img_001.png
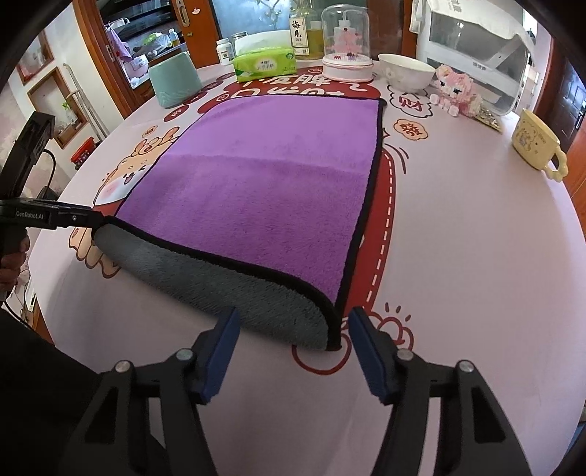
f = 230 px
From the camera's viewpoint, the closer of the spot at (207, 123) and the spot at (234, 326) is the spot at (234, 326).
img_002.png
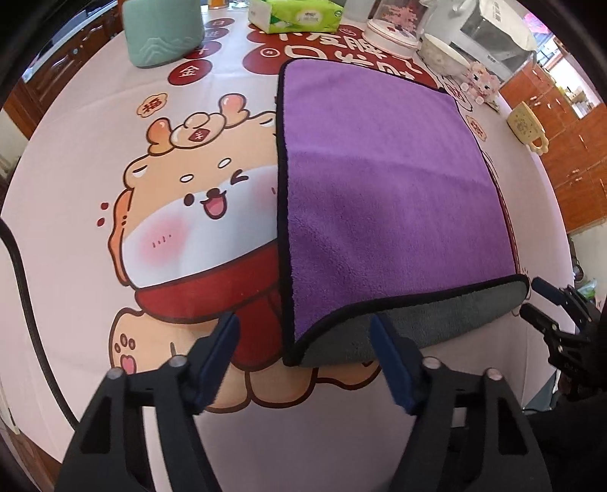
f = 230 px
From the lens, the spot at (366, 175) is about 185 mm away.
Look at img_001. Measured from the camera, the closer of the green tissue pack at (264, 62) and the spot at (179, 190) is the spot at (179, 190).
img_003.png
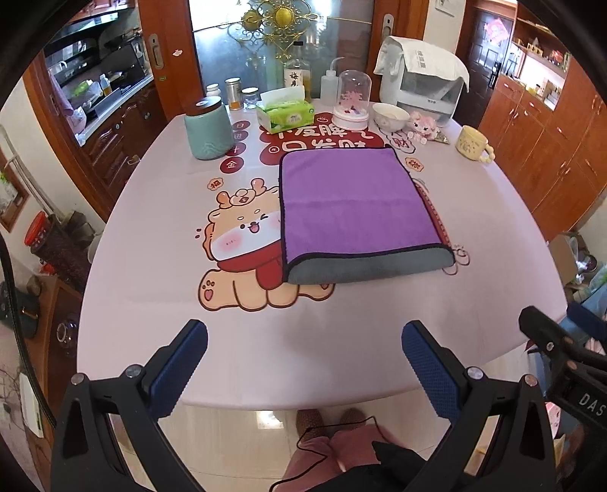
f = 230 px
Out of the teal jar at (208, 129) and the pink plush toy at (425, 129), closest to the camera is the teal jar.
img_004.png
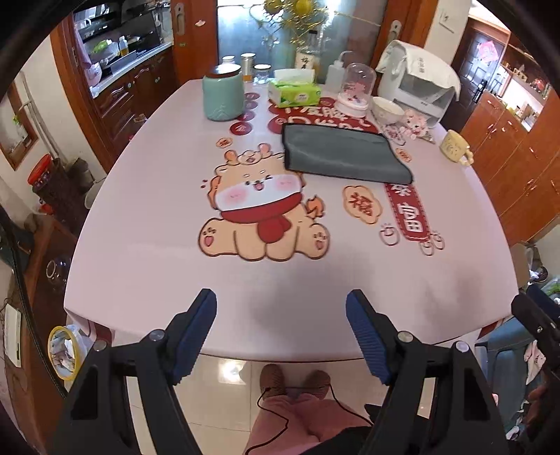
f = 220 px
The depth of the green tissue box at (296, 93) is 509 mm.
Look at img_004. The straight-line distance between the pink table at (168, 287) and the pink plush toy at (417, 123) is 783 mm.
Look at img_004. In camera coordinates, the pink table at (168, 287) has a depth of 288 mm.
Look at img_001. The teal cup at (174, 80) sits 328 mm from the camera.
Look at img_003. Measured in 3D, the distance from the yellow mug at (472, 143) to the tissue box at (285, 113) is 558 mm.
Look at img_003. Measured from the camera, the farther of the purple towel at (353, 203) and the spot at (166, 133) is the spot at (166, 133).
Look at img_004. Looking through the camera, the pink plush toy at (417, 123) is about 512 mm away.
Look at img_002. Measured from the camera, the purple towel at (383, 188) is 185 mm away.
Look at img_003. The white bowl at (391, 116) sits 565 mm from the camera.
